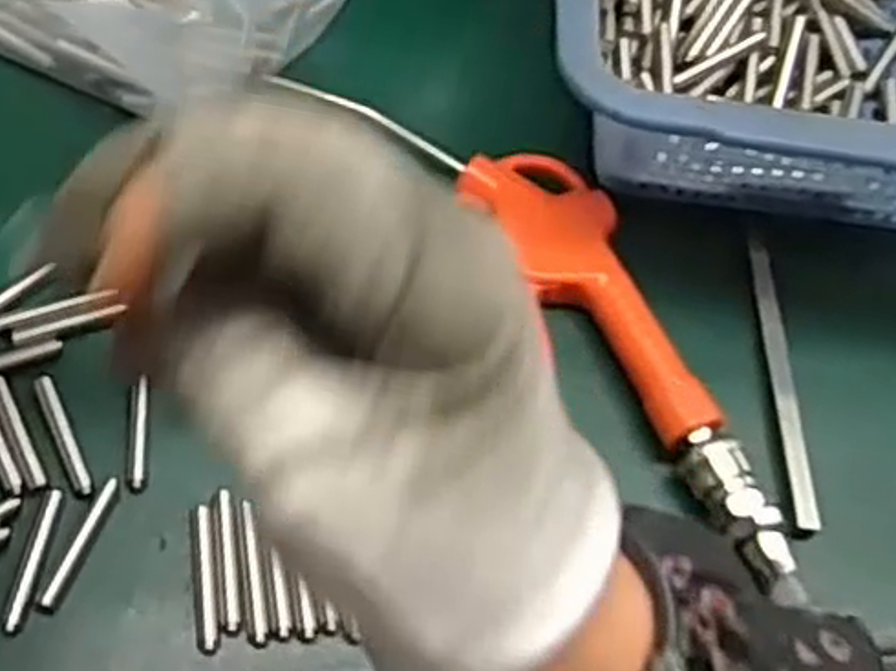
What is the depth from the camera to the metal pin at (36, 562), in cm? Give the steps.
Edges: (55, 487), (9, 634)
Physical size parallel to the image plane ≈ 5.2 cm
Apparent size = √((55 − 9)² + (634 − 487)²) = 154 px
Focal length ≈ 1180 px
Distance from the camera = focal length × physical size / apparent size = 1180 × 5.2 / 154 = 39.8 cm
